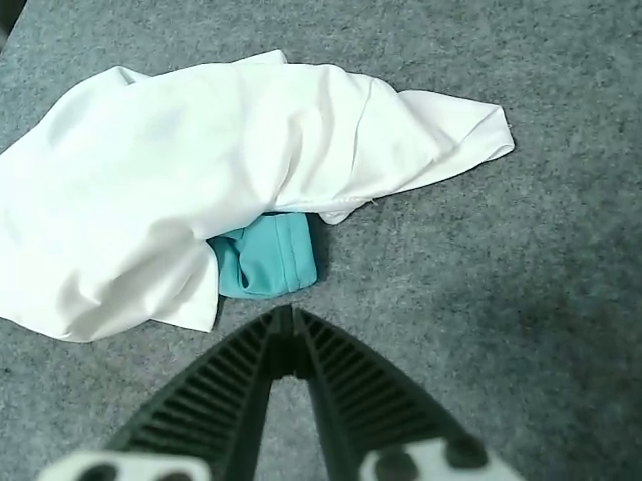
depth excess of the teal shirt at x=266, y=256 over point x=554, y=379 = 0.04 m
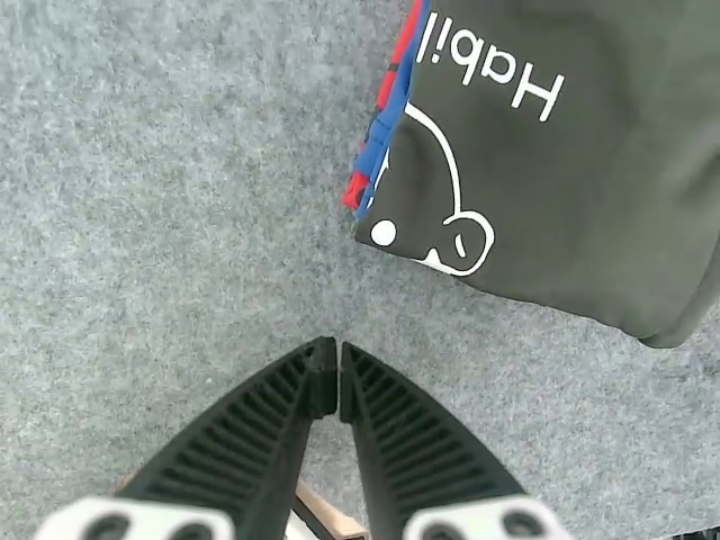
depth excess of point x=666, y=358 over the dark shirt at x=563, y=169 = 0.08 m
